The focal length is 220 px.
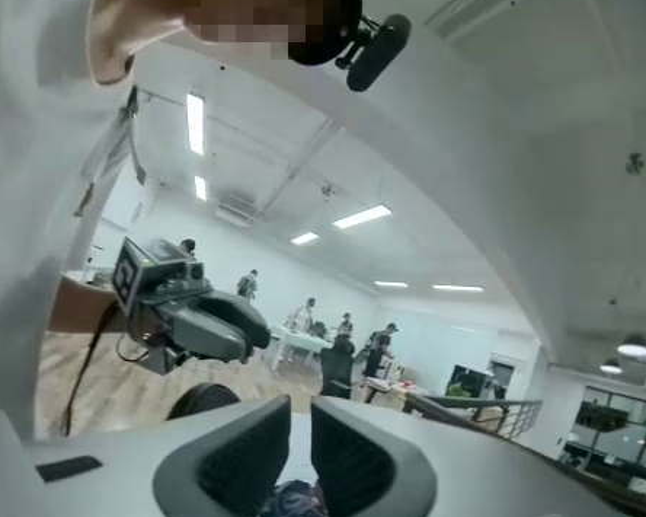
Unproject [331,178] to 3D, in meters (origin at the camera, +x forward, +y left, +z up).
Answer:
(3.788, -0.151, 1.399)

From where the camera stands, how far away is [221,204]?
5413 millimetres

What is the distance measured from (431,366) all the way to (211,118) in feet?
22.67

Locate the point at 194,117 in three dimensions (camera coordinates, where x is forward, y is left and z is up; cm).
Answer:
(211.8, 144.0, 169.7)

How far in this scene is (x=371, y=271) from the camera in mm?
6886

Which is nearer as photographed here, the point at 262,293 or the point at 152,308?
the point at 152,308

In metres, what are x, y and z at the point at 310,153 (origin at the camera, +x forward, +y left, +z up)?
(3.160, 0.163, 1.564)

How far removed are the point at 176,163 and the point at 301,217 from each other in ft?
10.80

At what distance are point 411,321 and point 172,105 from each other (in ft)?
23.67

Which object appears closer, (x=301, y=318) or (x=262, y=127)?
(x=262, y=127)

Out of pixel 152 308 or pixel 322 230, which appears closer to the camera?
pixel 152 308

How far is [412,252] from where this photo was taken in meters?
5.46

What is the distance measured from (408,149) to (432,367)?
18.391 ft

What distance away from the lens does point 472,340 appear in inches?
181.51

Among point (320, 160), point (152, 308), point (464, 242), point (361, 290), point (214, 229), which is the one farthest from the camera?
point (361, 290)

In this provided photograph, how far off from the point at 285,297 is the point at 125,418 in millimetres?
4846

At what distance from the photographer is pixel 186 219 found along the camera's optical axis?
5218 mm

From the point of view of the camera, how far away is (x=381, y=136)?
1034mm

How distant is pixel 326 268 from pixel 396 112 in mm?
5635

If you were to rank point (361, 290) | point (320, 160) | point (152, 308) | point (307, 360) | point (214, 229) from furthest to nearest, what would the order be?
point (361, 290), point (214, 229), point (307, 360), point (320, 160), point (152, 308)

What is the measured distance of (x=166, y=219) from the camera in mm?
4992

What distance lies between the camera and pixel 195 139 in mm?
2543

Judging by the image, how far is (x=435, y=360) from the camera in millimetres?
4969
